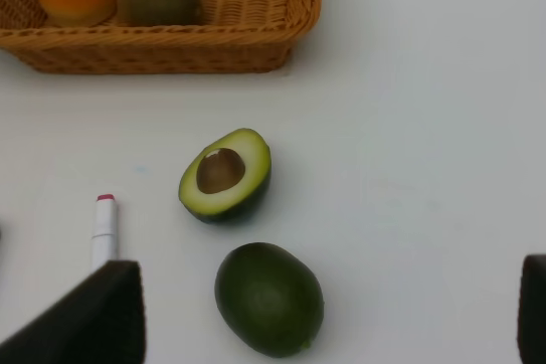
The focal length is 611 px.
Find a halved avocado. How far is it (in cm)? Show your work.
Position in the image: (225, 174)
Edges: (193, 215), (264, 143)
Span in the image = sqrt((264 - 193)**2 + (215 - 143)**2) = 101 px
Physical span ~ 7.5 cm
Distance from the camera = focal length * physical span / span in the image = 611 * 7.5 / 101 = 45.4 cm
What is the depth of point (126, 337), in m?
0.103
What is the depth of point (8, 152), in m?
0.497
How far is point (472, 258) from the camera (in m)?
0.437
